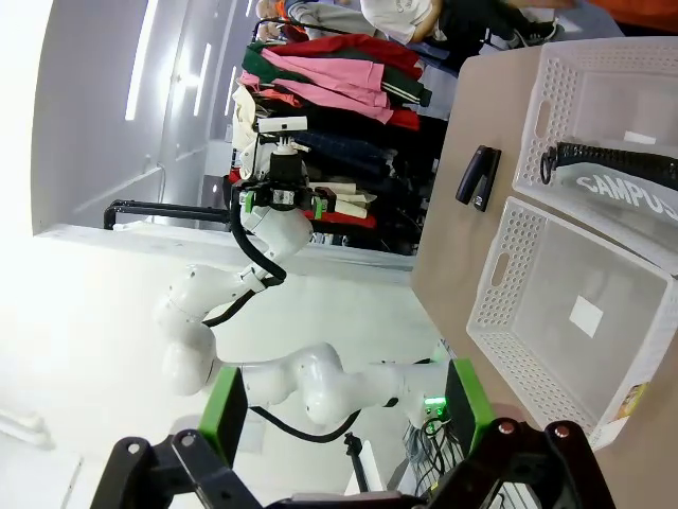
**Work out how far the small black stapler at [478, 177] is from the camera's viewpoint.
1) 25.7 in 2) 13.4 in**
1) 25.7 in

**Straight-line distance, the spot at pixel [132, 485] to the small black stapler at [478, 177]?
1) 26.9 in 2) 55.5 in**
1) 26.9 in

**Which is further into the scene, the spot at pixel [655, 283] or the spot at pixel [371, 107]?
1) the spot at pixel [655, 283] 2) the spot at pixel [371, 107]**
2) the spot at pixel [371, 107]

